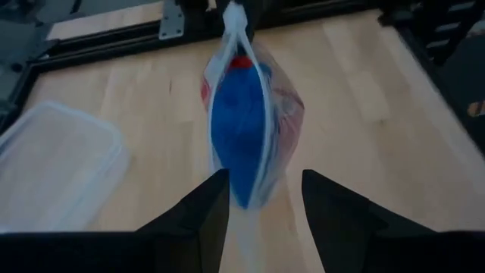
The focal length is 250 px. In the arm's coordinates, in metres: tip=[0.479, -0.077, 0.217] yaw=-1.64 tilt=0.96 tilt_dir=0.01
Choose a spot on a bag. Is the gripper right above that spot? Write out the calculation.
Bag: pixel (253, 105)
Where the gripper would land: (277, 261)
Error right in the image ≈ -0.005 m
Error up in the image ≈ 0.048 m
Image right, in the arm's axes = (cos(yaw), sin(yaw)) = (cos(-1.64), sin(-1.64)) = (-0.069, -0.998)
Image up, in the arm's axes = (-sin(yaw), cos(yaw)) = (0.998, -0.069)
Move = error right × image right + error up × image up = -0.005 × (-0.069, -0.998) + 0.048 × (0.998, -0.069) = (0.048, 0.002) m
New position = tip + move = (0.479, -0.077) + (0.048, 0.002) = (0.527, -0.075) m
Length of the move = √(0.048² + 0.002²) = 0.048 m
Lined up (within 0.02 m)? 0.048 ≥ 0.02, so no
